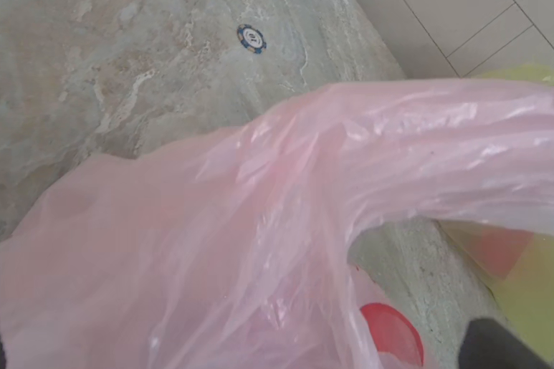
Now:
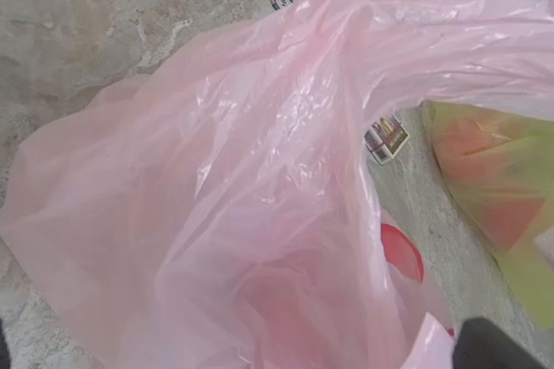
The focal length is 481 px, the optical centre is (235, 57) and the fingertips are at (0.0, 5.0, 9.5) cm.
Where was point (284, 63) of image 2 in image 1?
[244, 197]
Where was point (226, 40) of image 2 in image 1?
[176, 170]
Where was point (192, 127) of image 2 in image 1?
[138, 286]
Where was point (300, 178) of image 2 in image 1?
[277, 316]
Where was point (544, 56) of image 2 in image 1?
out of view
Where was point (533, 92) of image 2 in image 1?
[543, 201]
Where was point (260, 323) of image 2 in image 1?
out of view
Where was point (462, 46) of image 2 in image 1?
[457, 165]
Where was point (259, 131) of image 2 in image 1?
[221, 281]
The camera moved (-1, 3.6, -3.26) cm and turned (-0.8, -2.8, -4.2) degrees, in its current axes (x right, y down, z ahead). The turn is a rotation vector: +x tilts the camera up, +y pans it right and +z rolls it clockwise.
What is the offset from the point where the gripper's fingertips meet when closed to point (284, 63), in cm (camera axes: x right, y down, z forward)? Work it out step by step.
In image 1: (244, 197)
Lens distortion: small
With the camera's turn undone = (244, 197) rotated by (0.8, 2.8, 4.2) degrees = (257, 191)
Shift in y = 191 - 63 = 128 px
Pixels from centre = 191 - 57 = 134 px
Depth = (focal length * move down - pixels from centre * move ahead) / shift = (481 * 3.6 - 134 * (-3.26)) / 128 = (1731.6 - (-436.84)) / 128 = 2168.44 / 128 = 16.9 cm
Right of the camera = (x - centre x) * depth / focal length = (284 - 235) * 16.9 / 481 = 1.7 cm
Down from the camera = (y - centre y) * depth / focal length = (63 - 57) * 16.9 / 481 = 0.2 cm
From the fingertips = (right, down, depth) - fingertips = (1.7, 0.2, 16.9) - (0.0, 5.0, 9.5) = (1.7, -4.8, 7.4) cm
Between the fingers? no
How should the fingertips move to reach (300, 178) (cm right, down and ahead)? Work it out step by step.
In image 1: (277, 316)
Lens distortion: small
With the camera's turn undone = (277, 316) rotated by (0.8, 2.8, 4.2) degrees = (282, 312)
Shift in y = 312 - 178 = 134 px
Pixels from centre = 312 - 57 = 255 px
Depth = (focal length * move down - pixels from centre * move ahead) / shift = (481 * 3.6 - 255 * (-3.26)) / 134 = (1731.6 - (-831.3)) / 134 = 2562.9 / 134 = 19.1 cm
Right of the camera: about 2.6 cm
Down from the camera: about 4.5 cm
From the fingertips = (right, down, depth) - fingertips = (2.6, 4.5, 19.1) - (0.0, 5.0, 9.5) = (2.6, -0.5, 9.6) cm
Between the fingers? no
